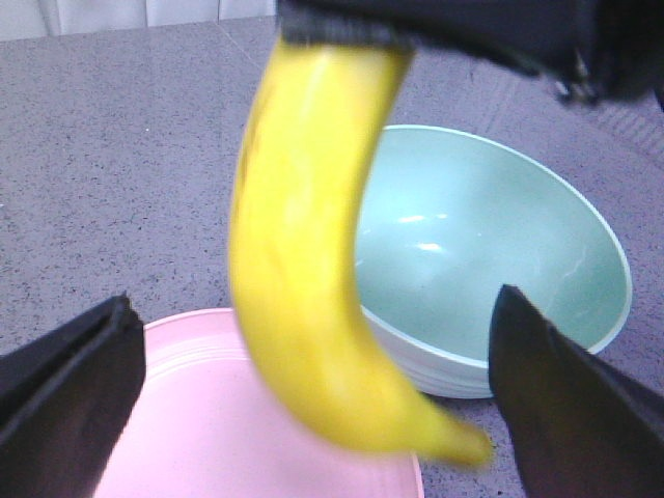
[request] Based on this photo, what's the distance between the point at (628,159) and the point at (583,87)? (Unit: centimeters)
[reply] 55.5cm.
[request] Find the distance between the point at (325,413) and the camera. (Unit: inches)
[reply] 4.6in.
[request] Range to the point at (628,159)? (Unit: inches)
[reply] 23.0in.
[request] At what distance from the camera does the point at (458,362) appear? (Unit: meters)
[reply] 0.229m.
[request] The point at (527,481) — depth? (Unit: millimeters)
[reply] 94mm.
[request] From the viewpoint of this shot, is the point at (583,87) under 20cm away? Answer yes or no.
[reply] Yes.
